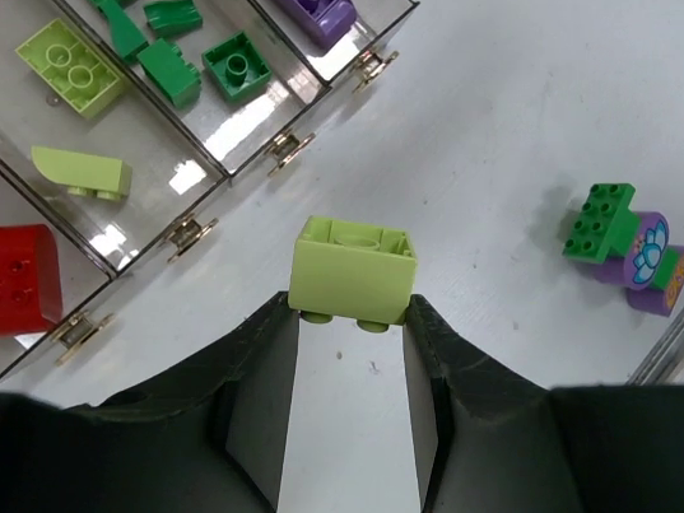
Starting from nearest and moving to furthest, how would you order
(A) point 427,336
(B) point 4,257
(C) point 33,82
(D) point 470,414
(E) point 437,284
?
(D) point 470,414 → (A) point 427,336 → (B) point 4,257 → (C) point 33,82 → (E) point 437,284

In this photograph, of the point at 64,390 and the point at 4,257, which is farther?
the point at 64,390

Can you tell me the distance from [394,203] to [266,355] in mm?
276

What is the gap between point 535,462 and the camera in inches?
1.68

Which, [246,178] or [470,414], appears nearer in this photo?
[470,414]

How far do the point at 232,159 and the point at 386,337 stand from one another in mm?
167

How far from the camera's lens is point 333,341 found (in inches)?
14.15

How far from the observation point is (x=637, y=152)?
0.416 m

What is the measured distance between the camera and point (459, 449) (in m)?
0.060

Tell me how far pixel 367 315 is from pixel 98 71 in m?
0.264

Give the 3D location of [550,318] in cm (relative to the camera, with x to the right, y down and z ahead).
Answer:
(17.1, 5.1, 39.9)

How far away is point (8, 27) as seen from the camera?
310 millimetres

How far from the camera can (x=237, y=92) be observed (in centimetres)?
31.8

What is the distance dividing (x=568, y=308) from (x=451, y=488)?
379mm

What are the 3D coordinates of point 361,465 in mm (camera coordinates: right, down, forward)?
(14, 153, 366)

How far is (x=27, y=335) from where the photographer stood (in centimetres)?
31.4

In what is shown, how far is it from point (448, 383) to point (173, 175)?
29.2 cm

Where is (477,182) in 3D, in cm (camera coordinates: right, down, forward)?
(10.5, -5.7, 38.2)

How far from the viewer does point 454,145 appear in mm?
377

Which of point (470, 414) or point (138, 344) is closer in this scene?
point (470, 414)

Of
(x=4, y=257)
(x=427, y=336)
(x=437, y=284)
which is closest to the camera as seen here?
(x=427, y=336)

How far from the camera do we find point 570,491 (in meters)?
0.036

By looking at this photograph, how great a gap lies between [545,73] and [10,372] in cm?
41.9
